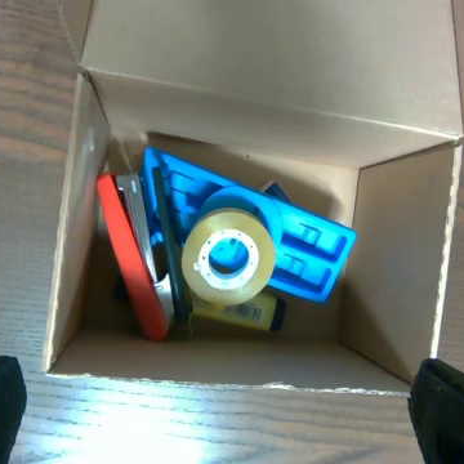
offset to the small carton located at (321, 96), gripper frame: 5.2 centimetres right, 4.3 centimetres up, 14.2 centimetres forward
